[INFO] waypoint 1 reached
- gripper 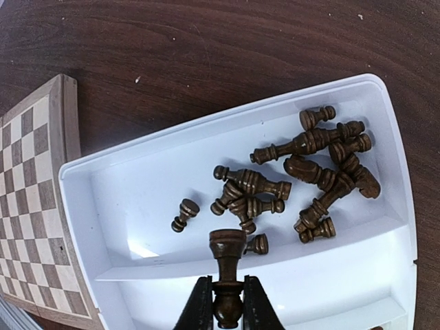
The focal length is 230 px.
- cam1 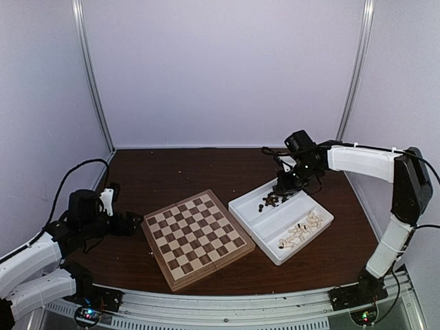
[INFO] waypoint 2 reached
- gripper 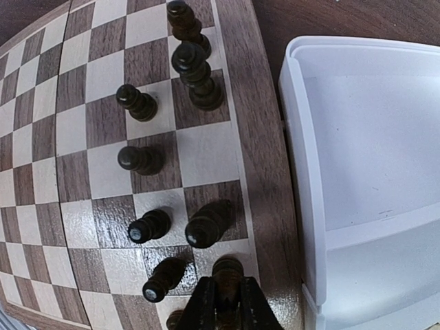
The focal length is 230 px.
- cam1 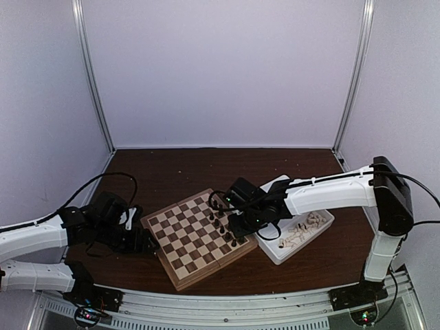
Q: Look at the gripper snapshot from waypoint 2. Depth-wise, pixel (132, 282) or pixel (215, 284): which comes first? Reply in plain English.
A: Measured from the camera, the closer of pixel (132, 282) and pixel (215, 284) is pixel (215, 284).
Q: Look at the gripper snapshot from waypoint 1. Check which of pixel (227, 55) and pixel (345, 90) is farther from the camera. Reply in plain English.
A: Of pixel (227, 55) and pixel (345, 90), the camera is farther from pixel (227, 55).
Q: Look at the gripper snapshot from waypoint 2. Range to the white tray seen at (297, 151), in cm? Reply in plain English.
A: The depth of the white tray seen at (297, 151) is 11.2cm.
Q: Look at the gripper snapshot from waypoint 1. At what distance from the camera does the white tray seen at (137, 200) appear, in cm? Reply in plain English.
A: The range from the camera to the white tray seen at (137, 200) is 19.7cm.
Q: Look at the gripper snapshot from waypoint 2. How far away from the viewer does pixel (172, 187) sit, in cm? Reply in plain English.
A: In camera coordinates, pixel (172, 187) has a depth of 12.0cm.
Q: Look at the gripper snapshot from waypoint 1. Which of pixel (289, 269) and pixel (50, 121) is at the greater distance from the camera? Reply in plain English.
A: Comparing pixel (50, 121) and pixel (289, 269), the more distant object is pixel (50, 121).
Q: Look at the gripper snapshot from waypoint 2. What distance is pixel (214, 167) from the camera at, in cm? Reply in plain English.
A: Pixel (214, 167) lies at roughly 11.9cm from the camera.
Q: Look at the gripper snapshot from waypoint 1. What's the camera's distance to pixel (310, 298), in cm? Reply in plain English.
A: The estimated depth of pixel (310, 298) from the camera is 16.5cm.
